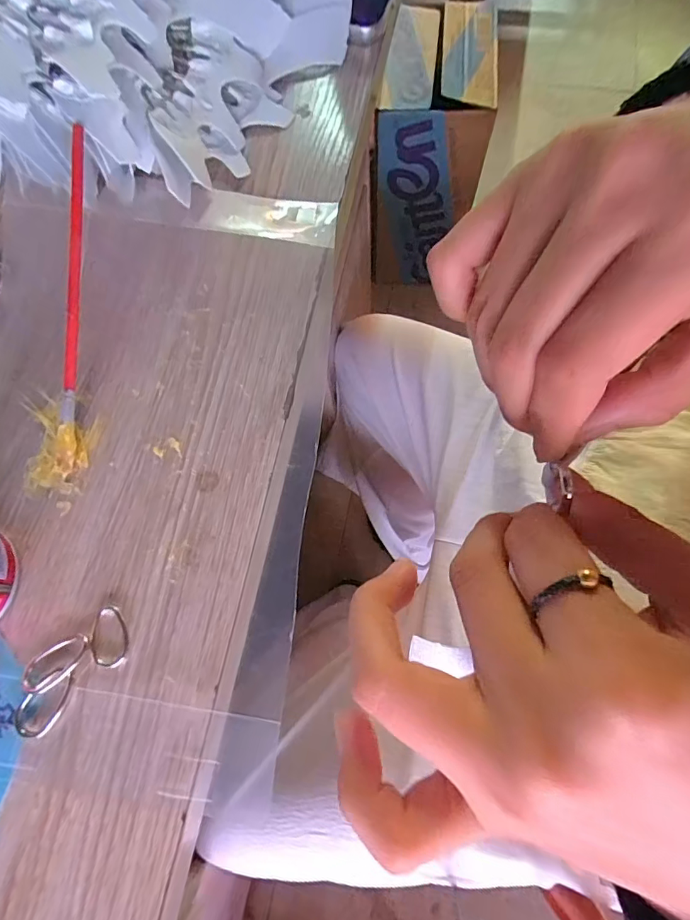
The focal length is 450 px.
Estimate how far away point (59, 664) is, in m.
0.213
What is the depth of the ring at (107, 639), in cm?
22.2
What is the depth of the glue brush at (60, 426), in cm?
25.9
